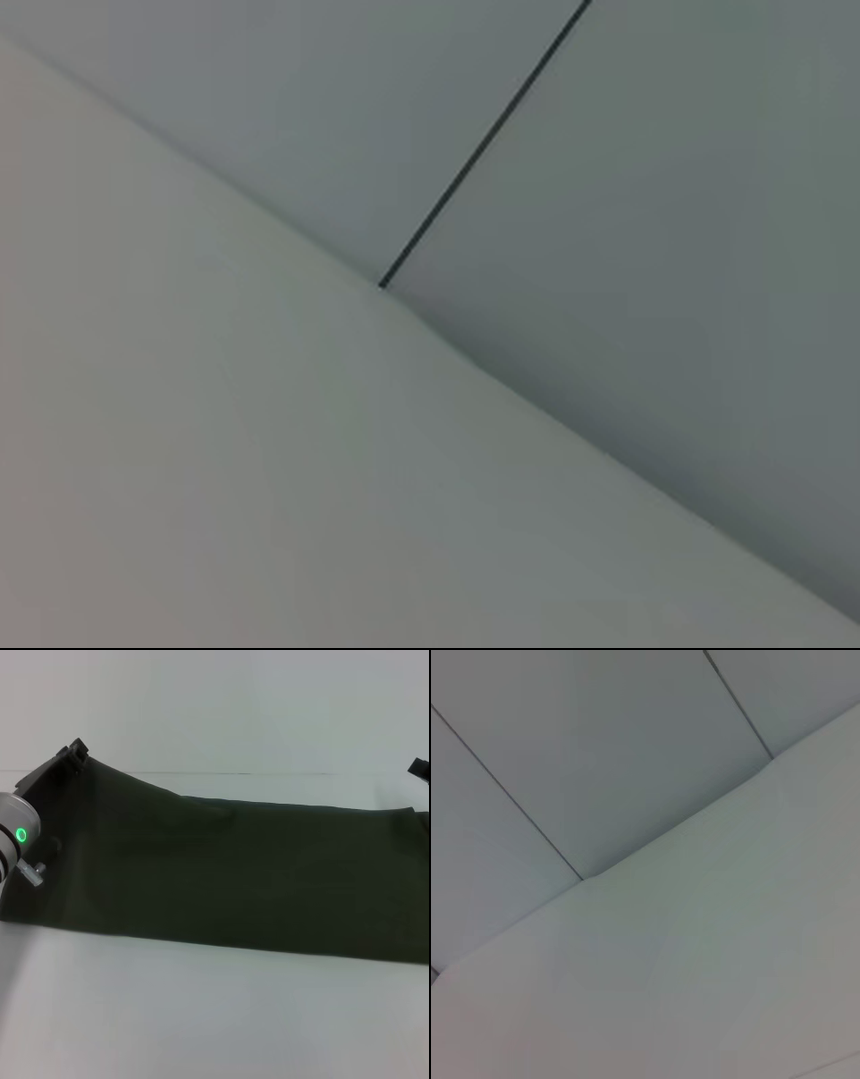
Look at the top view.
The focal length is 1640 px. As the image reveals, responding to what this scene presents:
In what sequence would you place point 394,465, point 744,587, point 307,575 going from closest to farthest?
point 307,575, point 394,465, point 744,587

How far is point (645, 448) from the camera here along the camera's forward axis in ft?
3.05

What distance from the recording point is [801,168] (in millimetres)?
887

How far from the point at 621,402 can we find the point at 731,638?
0.20 meters

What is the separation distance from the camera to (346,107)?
2.938ft

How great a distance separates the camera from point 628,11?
87.7 cm

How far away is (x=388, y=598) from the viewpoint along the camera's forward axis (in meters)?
0.55

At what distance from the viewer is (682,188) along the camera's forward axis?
2.936 feet

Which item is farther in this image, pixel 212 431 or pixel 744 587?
pixel 744 587

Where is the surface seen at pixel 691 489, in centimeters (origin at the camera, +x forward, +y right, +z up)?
(93.3, 14.8, -9.4)

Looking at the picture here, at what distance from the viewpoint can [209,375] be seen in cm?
62.8

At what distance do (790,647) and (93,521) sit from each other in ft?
1.43

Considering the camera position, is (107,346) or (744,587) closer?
(107,346)

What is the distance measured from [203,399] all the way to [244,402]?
0.085 ft

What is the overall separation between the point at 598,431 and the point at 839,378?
138 millimetres

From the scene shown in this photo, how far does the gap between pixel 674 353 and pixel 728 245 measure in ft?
0.22

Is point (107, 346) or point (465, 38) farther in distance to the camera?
point (465, 38)

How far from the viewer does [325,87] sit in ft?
2.93

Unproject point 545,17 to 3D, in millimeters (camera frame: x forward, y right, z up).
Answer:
(881, 62, 165)

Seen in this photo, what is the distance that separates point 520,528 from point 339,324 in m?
0.15

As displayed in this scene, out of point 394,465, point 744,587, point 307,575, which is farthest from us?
point 744,587

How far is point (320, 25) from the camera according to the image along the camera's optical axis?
0.89 metres

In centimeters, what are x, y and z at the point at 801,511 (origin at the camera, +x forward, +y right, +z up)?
(93.3, 21.1, -10.6)
